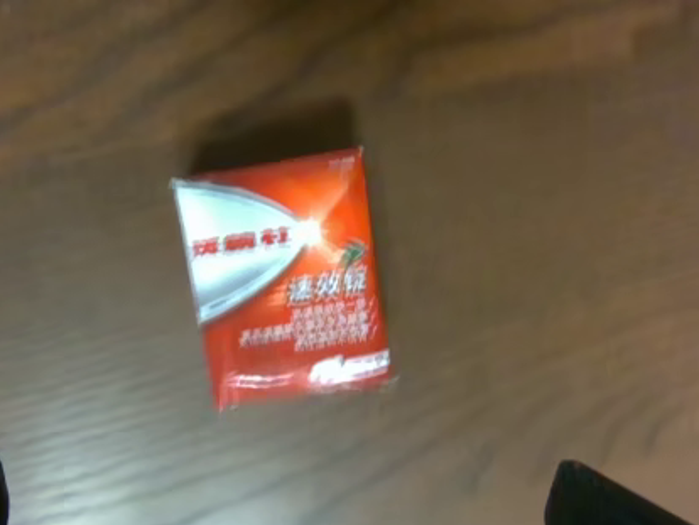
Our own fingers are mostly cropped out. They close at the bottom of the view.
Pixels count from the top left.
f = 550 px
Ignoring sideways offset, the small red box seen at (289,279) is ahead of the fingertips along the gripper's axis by 11 cm.
